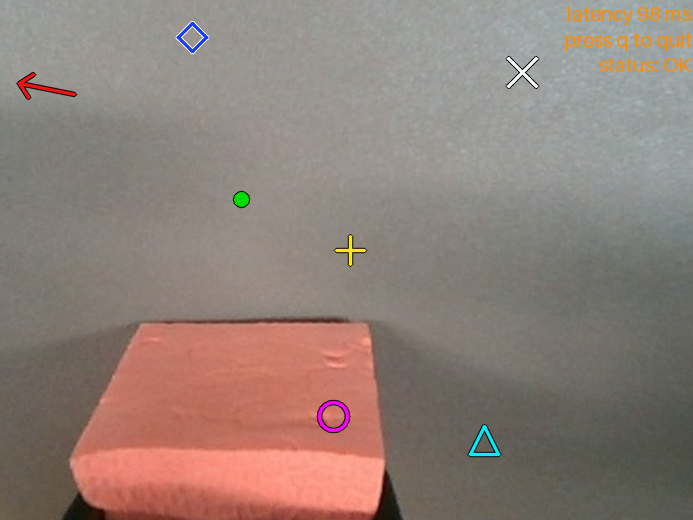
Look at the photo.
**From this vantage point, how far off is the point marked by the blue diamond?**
17.1 centimeters

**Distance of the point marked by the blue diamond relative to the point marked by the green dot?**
4.2 centimeters

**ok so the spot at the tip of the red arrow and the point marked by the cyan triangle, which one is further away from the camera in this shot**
the point marked by the cyan triangle

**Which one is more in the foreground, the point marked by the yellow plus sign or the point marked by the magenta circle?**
the point marked by the magenta circle

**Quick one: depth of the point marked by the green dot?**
18.1 centimeters

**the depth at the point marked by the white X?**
18.3 centimeters

